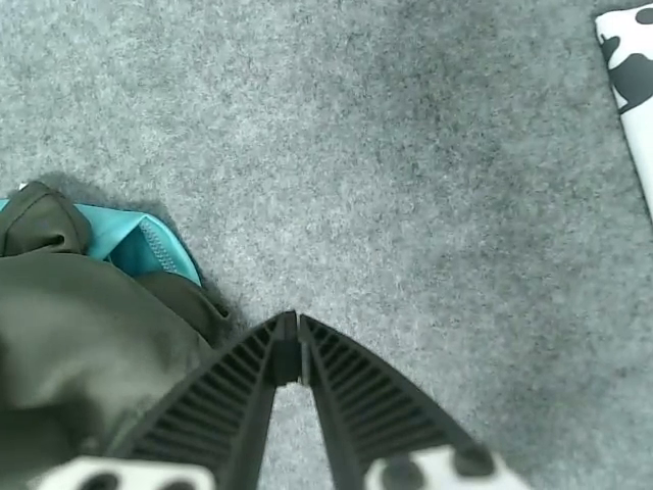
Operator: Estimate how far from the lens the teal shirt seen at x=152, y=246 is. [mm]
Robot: The teal shirt seen at x=152, y=246 has a depth from the camera of 218 mm.
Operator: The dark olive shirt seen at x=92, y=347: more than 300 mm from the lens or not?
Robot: no
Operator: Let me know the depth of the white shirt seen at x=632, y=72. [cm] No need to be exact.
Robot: From the viewpoint of this photo, the white shirt seen at x=632, y=72 is 20 cm away.
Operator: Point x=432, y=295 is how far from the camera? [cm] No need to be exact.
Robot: Point x=432, y=295 appears at a camera distance of 24 cm.
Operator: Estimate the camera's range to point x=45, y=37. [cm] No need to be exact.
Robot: From the lens, point x=45, y=37 is about 20 cm away.
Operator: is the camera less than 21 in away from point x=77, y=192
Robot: yes
